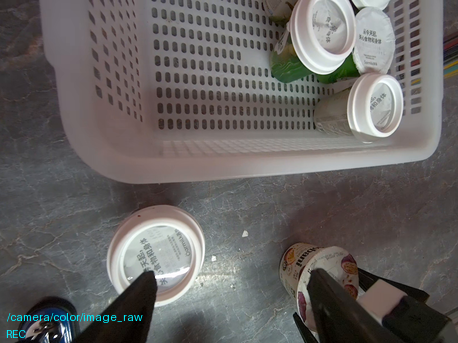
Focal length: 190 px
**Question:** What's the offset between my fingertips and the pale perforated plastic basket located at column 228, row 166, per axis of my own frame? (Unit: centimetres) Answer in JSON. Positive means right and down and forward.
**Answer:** {"right_cm": -0.3, "down_cm": -3.0, "forward_cm": 5.8}

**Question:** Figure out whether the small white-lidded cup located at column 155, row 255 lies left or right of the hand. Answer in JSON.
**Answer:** {"value": "left"}

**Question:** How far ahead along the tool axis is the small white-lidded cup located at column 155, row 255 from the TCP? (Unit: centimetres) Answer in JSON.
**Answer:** {"value_cm": 4.6}

